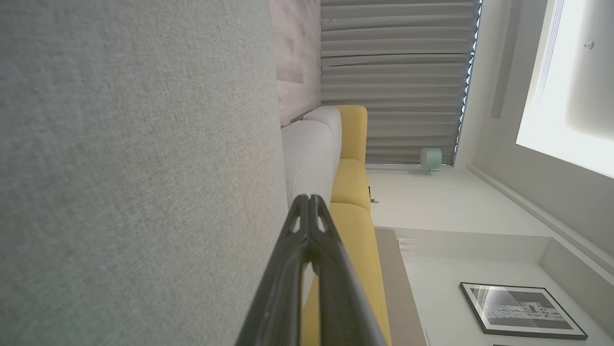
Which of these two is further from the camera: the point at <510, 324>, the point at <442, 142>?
the point at <442, 142>
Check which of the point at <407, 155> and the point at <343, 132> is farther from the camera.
the point at <407, 155>
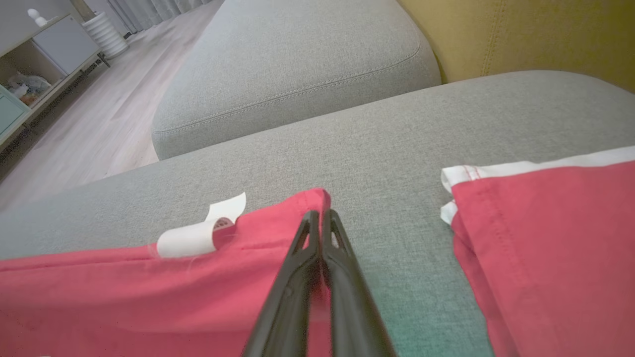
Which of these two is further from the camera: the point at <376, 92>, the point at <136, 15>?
the point at <136, 15>
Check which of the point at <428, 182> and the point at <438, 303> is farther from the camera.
the point at <428, 182>
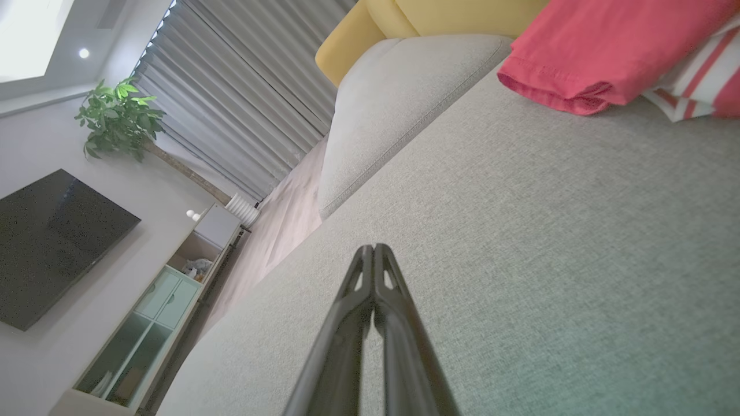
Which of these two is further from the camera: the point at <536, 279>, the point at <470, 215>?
the point at <470, 215>
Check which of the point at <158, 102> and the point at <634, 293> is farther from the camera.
the point at <158, 102>
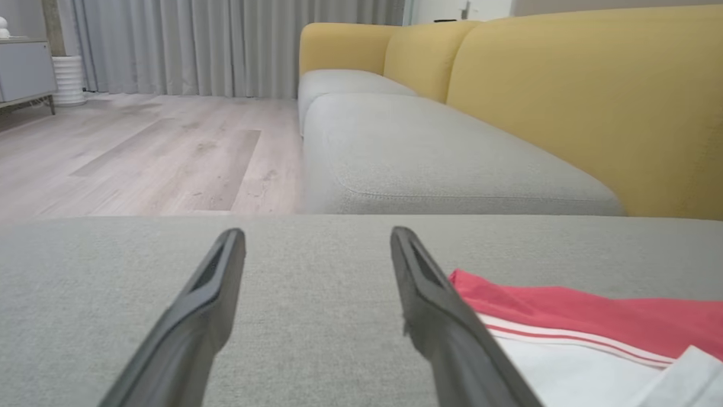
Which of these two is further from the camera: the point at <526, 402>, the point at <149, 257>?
the point at <149, 257>
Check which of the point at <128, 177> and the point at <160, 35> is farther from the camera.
the point at <160, 35>
